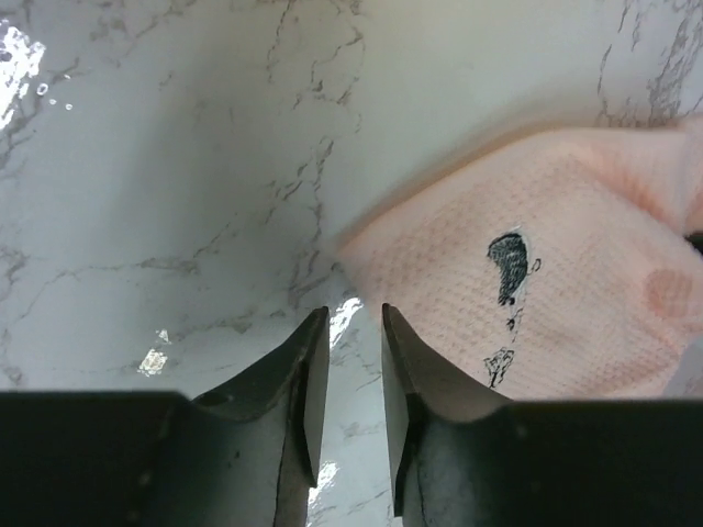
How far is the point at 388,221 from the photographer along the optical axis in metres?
0.15

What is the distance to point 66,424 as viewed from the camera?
0.107 ft

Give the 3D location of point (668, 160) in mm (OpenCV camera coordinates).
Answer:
(142, -48, 195)

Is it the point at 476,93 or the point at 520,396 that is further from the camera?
the point at 520,396

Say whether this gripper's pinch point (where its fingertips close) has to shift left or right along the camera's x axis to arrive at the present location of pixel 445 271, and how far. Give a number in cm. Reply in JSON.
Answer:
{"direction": "right", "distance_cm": 3.6}

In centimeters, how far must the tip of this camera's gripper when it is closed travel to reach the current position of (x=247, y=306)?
3.6

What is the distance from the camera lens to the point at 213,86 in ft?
0.36

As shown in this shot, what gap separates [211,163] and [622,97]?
16.5 centimetres

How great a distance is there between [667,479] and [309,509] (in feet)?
0.65

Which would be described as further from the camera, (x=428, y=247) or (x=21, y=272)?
(x=428, y=247)

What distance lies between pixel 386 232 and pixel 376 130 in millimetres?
35

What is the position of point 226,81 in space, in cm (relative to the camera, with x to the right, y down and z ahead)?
(-3.4, -4.7, 11.0)

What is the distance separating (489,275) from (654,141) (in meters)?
0.10

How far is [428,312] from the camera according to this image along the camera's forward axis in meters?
0.17

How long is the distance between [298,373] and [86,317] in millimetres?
70

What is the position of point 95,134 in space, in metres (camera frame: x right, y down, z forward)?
(-0.063, -0.031, 0.102)

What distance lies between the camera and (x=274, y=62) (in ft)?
0.37

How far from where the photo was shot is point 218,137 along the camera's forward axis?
0.376 feet

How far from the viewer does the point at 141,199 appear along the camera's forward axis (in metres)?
0.11

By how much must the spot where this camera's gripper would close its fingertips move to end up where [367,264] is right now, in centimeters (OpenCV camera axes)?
(0.5, -1.9, 0.2)

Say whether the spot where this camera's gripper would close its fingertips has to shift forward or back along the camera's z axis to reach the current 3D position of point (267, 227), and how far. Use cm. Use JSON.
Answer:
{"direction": "back", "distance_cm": 1.8}

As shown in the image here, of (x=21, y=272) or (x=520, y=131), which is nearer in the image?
(x=21, y=272)

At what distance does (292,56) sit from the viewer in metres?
0.11

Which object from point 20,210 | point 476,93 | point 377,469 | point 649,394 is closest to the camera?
point 20,210

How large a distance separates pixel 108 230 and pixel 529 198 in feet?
0.48

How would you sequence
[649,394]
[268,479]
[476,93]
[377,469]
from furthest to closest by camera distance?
[649,394] > [377,469] > [476,93] > [268,479]

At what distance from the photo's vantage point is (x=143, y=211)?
4.48 inches
